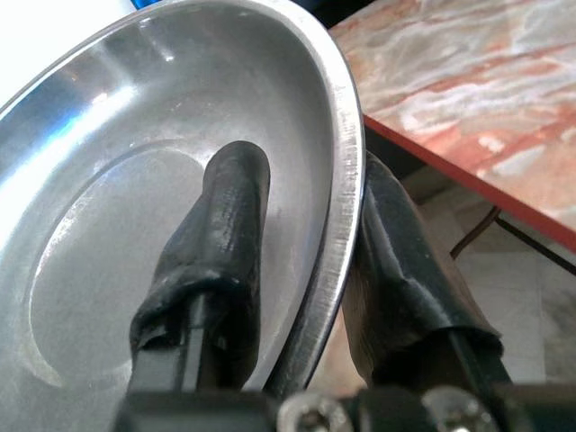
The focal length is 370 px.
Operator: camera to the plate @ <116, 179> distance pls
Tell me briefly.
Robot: The depth of the plate @ <116, 179> is 16.4 cm.
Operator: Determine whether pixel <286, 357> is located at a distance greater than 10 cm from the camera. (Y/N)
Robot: N
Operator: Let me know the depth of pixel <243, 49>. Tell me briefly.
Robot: Pixel <243, 49> appears at a camera distance of 13.3 cm.
